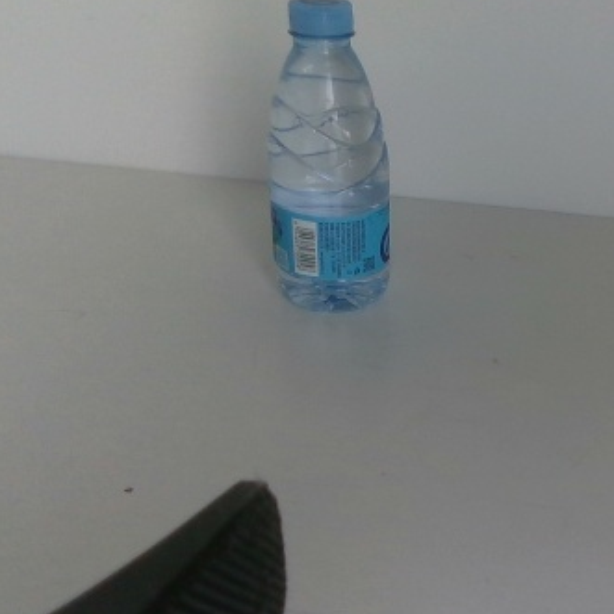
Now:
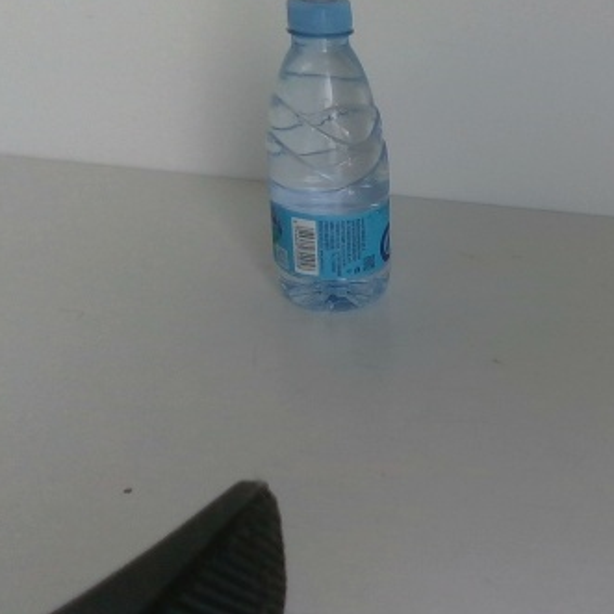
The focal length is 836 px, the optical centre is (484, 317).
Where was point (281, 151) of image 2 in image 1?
[281, 152]
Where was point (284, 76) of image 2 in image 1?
[285, 78]
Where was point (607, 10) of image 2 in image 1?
[607, 12]
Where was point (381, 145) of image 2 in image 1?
[381, 147]
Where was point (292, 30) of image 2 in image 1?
[293, 32]
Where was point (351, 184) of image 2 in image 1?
[352, 186]
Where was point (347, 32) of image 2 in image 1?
[349, 34]
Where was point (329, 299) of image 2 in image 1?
[328, 300]
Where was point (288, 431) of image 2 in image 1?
[288, 431]
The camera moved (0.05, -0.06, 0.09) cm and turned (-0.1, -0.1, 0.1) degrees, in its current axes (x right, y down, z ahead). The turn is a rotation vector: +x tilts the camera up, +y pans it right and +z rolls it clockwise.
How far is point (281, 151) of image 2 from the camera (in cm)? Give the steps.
Match in image 1: (281, 152)
Lens distortion: small
With the camera's turn undone = (281, 152) rotated by (0.1, 0.1, -0.1) degrees = (282, 151)
Parallax in x = 282 - 281 = 1 px, too small to triangulate
Estimated depth ≈ 45.5 cm
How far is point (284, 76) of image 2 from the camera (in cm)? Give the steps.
Match in image 1: (285, 78)
Lens distortion: small
With the camera's turn undone = (285, 78) rotated by (0.1, 0.1, -0.1) degrees = (286, 77)
Parallax in x = 286 - 284 = 2 px, too small to triangulate
Estimated depth ≈ 44.4 cm
